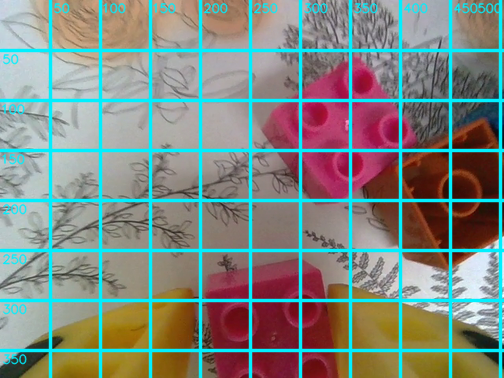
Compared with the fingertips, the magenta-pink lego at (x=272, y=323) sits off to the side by 3 millimeters right.
